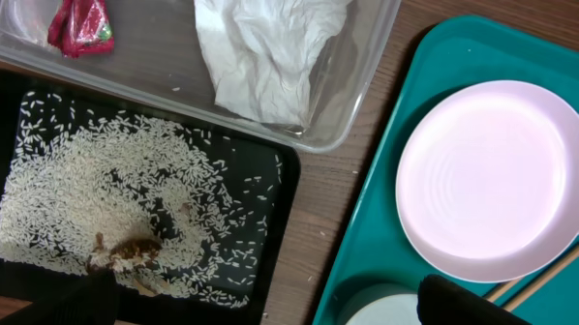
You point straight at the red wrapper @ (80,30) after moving 157mm to the left and 66mm up.
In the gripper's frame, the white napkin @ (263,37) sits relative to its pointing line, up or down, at 61mm up.
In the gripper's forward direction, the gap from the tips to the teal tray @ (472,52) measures 242mm.
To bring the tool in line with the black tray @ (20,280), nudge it left.
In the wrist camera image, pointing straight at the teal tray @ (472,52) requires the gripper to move up.
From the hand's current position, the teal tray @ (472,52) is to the right.
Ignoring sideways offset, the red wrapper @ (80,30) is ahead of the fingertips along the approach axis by 213mm.
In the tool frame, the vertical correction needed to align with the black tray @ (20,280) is 154mm down.
